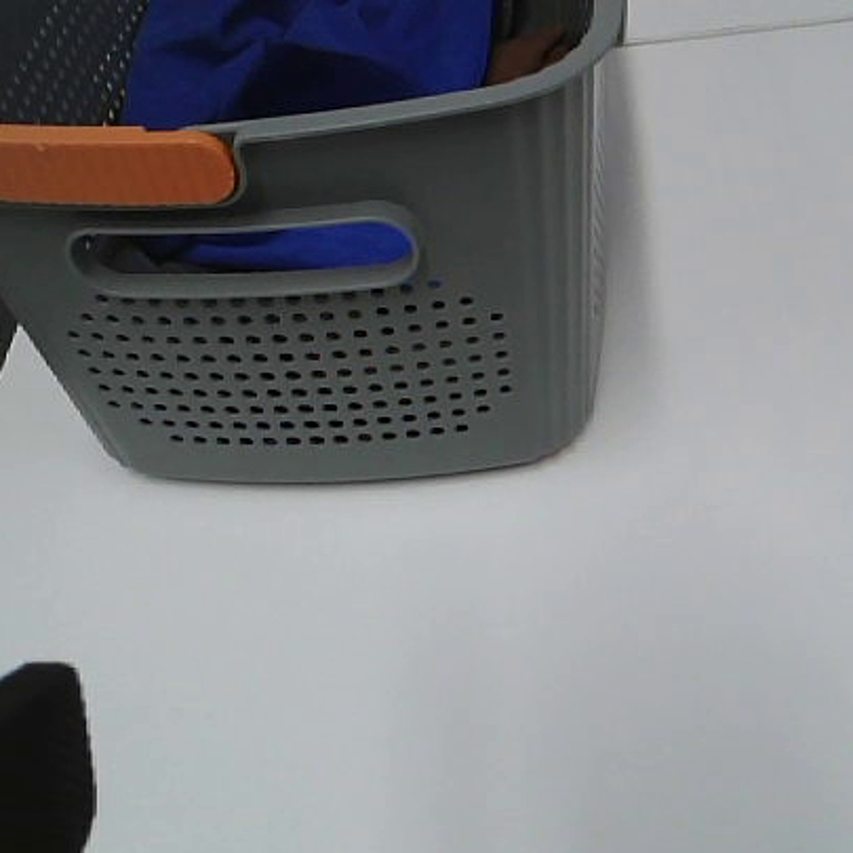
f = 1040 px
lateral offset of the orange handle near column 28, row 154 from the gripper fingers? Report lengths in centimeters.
Left: 14.1 cm.
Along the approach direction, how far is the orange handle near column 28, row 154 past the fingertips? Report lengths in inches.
9.2 in.
